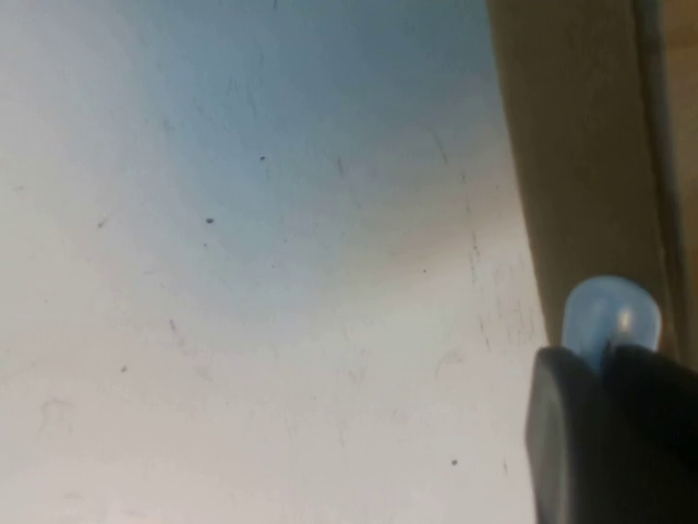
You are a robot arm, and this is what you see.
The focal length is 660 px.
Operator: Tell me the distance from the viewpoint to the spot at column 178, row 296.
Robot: approx. 26.8 centimetres
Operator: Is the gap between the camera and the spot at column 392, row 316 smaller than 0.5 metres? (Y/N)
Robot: Y
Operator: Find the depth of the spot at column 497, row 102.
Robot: approx. 39.2 centimetres
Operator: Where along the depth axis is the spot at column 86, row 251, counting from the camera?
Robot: approx. 24.5 centimetres
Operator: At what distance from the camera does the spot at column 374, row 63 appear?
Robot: approx. 33.1 centimetres
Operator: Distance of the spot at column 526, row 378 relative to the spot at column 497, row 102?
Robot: approx. 17.1 centimetres
